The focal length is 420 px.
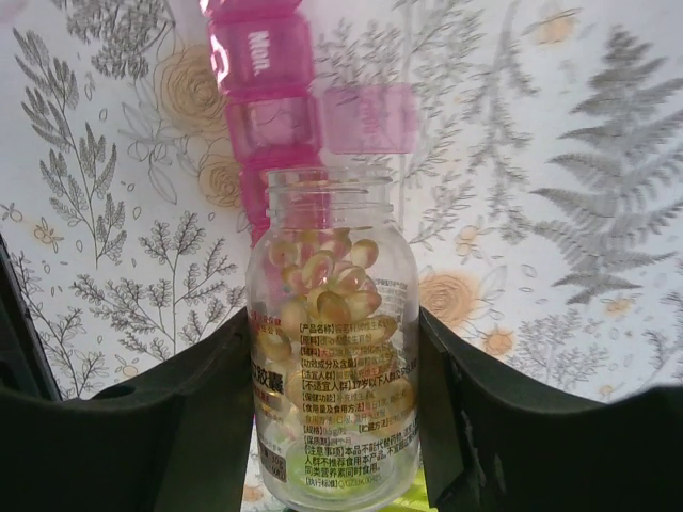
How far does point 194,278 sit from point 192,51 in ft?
0.37

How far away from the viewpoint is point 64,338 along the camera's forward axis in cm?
24.1

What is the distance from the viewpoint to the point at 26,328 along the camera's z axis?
236 millimetres

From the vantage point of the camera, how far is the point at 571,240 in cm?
24.4

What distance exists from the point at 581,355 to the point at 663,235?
95mm

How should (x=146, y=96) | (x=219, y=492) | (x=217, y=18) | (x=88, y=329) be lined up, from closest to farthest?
(x=219, y=492), (x=217, y=18), (x=146, y=96), (x=88, y=329)

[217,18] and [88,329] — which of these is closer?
[217,18]

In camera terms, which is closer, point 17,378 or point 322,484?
point 322,484

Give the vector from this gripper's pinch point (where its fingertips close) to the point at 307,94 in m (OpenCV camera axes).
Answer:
(-0.013, -0.088, 0.023)

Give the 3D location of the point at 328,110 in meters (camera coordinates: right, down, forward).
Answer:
(-0.006, -0.070, 0.196)

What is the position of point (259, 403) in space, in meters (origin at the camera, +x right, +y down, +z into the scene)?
(-0.022, 0.039, 0.114)

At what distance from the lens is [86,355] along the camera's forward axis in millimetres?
248

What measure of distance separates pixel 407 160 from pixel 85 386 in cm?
23.7

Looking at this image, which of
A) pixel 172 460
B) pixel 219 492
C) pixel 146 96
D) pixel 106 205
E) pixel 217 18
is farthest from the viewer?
pixel 106 205

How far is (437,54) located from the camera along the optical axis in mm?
190

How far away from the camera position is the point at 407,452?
0.382ft

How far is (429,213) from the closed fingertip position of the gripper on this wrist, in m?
0.10

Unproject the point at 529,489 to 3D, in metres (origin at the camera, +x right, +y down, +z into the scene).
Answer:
(0.027, 0.033, 0.060)

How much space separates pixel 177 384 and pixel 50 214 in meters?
0.18

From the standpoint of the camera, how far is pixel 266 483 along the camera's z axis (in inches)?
4.69

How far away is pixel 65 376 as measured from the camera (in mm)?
254

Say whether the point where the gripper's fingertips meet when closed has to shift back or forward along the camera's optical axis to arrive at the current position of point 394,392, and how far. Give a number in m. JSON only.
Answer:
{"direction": "back", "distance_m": 0.039}

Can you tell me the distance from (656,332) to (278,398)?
29.4 cm

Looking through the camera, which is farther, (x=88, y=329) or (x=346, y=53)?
(x=88, y=329)

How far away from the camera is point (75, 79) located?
0.18 meters

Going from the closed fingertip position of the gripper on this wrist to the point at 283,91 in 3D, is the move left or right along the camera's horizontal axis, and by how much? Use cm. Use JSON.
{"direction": "left", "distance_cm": 2.2}

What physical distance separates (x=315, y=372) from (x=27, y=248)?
193 millimetres
